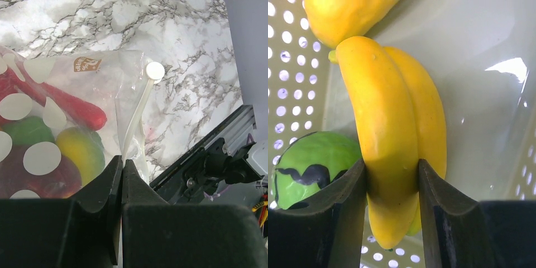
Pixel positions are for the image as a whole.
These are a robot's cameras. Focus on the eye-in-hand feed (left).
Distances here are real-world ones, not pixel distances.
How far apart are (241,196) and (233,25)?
0.551 metres

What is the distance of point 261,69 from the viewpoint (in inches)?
26.48

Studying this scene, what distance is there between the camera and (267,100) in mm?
705

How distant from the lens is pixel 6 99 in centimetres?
21.2

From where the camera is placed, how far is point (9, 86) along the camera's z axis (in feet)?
0.735

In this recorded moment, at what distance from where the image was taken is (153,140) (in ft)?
1.550

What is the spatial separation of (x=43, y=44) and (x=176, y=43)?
30.4 centimetres

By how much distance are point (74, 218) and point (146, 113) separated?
423mm

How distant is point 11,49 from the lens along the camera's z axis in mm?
293

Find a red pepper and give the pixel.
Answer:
(71,106)

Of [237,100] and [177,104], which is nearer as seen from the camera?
[177,104]

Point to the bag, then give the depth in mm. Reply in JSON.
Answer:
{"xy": [24, 112], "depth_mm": 205}

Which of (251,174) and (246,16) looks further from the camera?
(246,16)

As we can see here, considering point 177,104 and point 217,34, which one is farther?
point 217,34

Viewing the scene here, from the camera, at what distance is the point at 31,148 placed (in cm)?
18.5

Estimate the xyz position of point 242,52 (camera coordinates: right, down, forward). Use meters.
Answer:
(0.339, -0.256, 0.684)

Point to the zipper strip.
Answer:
(138, 112)

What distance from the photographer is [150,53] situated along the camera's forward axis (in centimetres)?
45.5

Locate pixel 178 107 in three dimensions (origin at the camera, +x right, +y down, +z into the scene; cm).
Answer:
(10.6, -6.1, 52.1)
